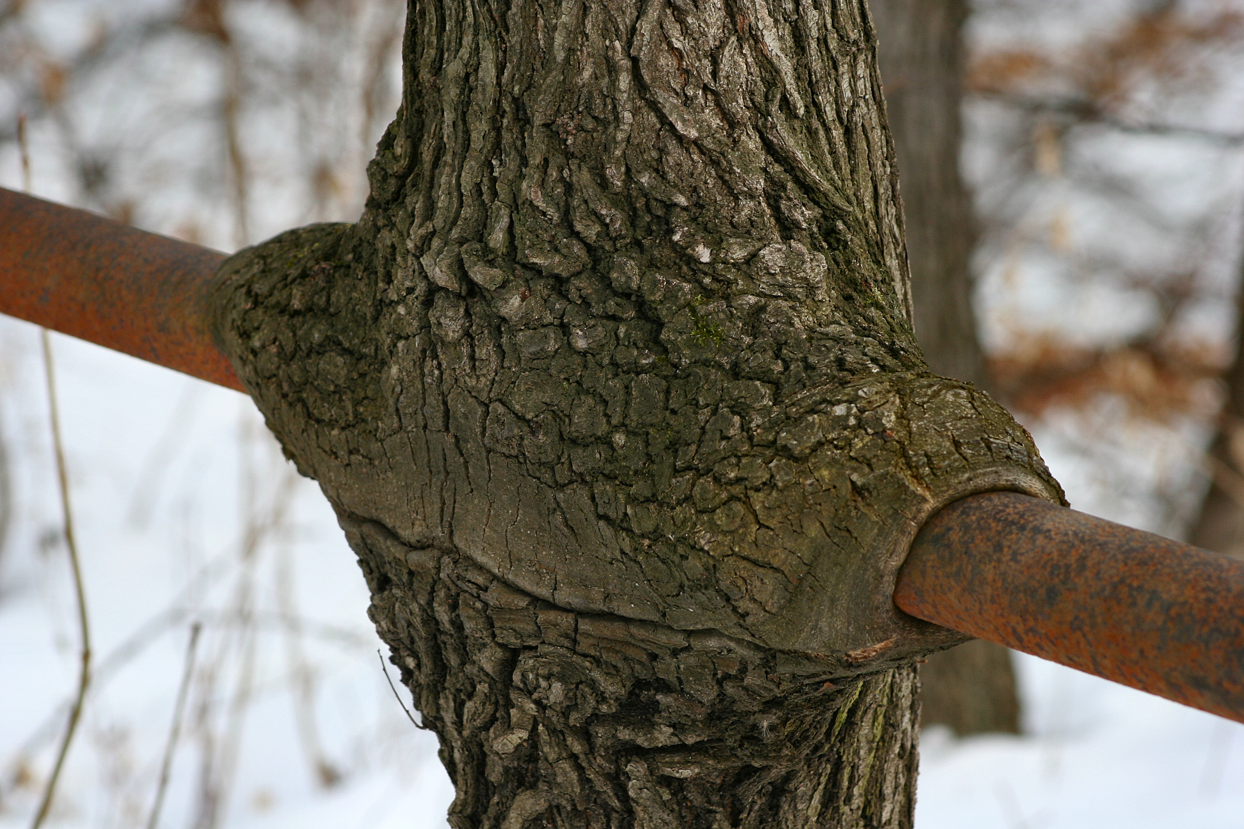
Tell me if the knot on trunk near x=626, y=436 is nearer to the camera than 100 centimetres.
Yes
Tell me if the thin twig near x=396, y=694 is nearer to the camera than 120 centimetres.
Yes
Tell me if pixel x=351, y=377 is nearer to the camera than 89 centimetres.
Yes
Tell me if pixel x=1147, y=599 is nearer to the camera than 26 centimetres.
No
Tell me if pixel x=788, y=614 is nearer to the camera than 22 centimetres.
No
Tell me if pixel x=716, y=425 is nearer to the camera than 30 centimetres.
No
